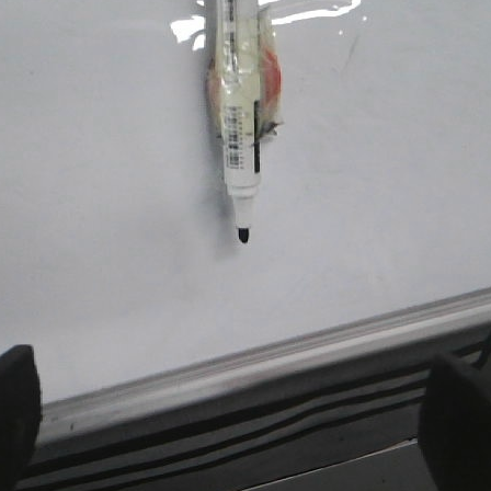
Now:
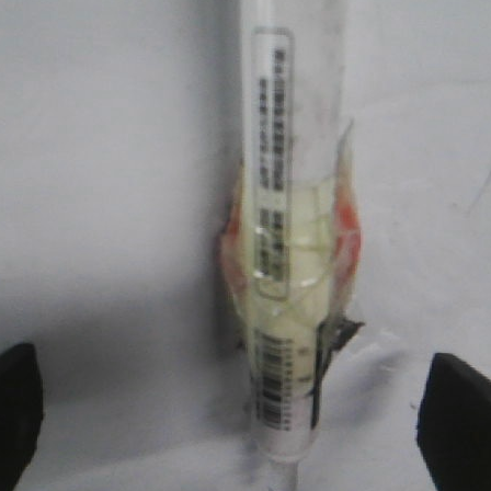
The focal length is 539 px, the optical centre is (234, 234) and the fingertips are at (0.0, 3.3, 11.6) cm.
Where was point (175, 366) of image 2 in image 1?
[183, 165]
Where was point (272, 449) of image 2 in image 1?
[234, 184]
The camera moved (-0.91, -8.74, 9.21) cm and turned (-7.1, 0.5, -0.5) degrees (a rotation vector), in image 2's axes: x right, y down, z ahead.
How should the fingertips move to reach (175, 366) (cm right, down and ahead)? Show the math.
Match in image 1: (183, 165)
Lens distortion: small
Without the rotation = (183, 165) rotated by (7.1, -0.5, 0.5) degrees = (178, 95)
Shift in y = 95 - 366 = -271 px
Pixels from centre = 95 - 234 = -139 px
Depth = (focal length * move down - pixels from centre * move ahead) / shift = (539 * (-8.74) - (-139) * 9.21) / (-271) = (-4710.86 - (-1280.19)) / (-271) = -3430.67 / (-271) = 12.7 cm
Right of the camera = (x - centre x) * depth / focal length = (175 - 234) * 12.7 / 539 = -1.4 cm
Down from the camera = (y - centre y) * depth / focal length = (366 - 234) * 12.7 / 539 = 3.1 cm
From the fingertips = (right, down, depth) - fingertips = (-1.4, 3.1, 12.7) - (0.0, 3.3, 11.6) = (-1.4, -0.2, 1.1) cm
Would the fingertips close on that exact spot? maybe
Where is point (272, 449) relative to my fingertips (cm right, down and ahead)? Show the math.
Match in image 1: (234, 184)
Lens distortion: small
Without the rotation = (234, 184) rotated by (7.1, -0.5, 0.5) degrees = (230, 115)
Shift in y = 115 - 449 = -334 px
Pixels from centre = 115 - 234 = -119 px
Depth = (focal length * move down - pixels from centre * move ahead) / shift = (539 * (-8.74) - (-119) * 9.21) / (-334) = (-4710.86 - (-1095.99)) / (-334) = -3614.87 / (-334) = 10.8 cm
Right of the camera = (x - centre x) * depth / focal length = (272 - 234) * 10.8 / 539 = 0.8 cm
Down from the camera = (y - centre y) * depth / focal length = (449 - 234) * 10.8 / 539 = 4.3 cm
From the fingertips = (right, down, depth) - fingertips = (0.8, 4.3, 10.8) - (0.0, 3.3, 11.6) = (0.8, 1.0, -0.8) cm
Would the fingertips close on that exact spot? yes
